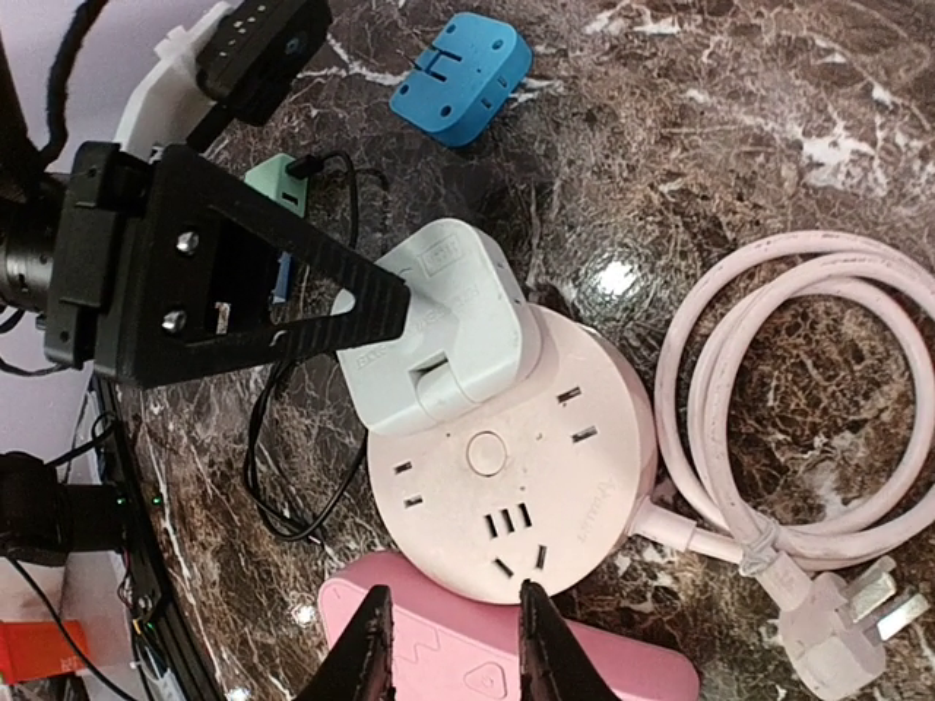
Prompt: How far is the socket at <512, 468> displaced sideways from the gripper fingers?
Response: right 0.7 inches

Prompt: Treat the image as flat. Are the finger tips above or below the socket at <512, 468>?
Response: below

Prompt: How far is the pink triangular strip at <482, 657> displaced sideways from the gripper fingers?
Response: right 0.3 inches

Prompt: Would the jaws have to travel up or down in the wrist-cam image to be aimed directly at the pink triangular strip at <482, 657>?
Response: down

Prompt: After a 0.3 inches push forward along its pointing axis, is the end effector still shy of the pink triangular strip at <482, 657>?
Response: yes

